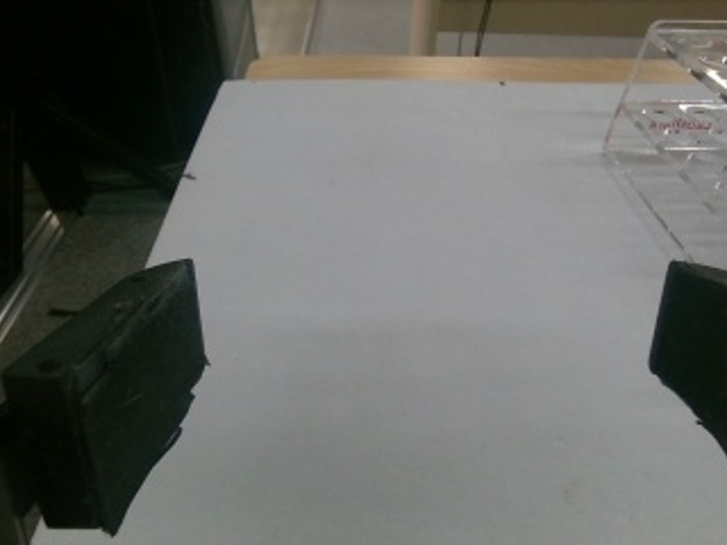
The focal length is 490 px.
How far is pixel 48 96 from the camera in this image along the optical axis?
3.662 ft

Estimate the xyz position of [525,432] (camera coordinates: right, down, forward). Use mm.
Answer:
(53, 53, 161)

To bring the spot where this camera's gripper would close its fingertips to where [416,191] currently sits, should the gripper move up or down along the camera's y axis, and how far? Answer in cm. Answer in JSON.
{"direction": "up", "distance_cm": 4.9}

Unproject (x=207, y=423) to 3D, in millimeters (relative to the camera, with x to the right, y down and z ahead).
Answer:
(-50, 49, 160)

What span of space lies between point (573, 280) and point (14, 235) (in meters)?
1.244

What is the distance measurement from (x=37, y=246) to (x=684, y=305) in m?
1.400

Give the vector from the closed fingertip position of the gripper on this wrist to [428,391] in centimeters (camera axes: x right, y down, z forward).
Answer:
(1.0, 3.5, 5.9)

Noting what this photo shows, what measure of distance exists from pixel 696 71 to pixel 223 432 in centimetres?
24.4

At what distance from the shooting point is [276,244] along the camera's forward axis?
0.741ft

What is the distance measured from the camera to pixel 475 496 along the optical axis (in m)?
0.146

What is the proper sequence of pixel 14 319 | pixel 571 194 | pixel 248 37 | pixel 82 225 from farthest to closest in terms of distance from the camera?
pixel 248 37 > pixel 82 225 > pixel 14 319 > pixel 571 194

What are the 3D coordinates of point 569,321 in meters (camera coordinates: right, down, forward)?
(0.083, 0.020, 0.196)

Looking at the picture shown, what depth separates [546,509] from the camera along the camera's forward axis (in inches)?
5.63

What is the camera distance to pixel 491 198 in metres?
0.256

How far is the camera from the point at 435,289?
0.681ft

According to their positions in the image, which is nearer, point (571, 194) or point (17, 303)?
point (571, 194)

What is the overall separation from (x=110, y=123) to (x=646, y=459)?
4.753 feet

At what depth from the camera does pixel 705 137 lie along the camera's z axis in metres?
0.290

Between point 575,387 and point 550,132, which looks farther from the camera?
point 550,132

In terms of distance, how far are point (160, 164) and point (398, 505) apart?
4.750ft

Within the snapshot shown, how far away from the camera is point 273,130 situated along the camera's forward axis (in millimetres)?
302

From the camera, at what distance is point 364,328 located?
0.191 metres

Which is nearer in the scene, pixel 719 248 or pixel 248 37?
pixel 719 248

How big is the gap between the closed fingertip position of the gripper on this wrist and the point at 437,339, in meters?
0.080

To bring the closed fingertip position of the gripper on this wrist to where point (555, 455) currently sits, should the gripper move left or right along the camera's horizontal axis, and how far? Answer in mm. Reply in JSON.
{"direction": "right", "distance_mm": 49}

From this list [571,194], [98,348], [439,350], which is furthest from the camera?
[571,194]

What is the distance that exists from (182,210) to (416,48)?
74.62 inches
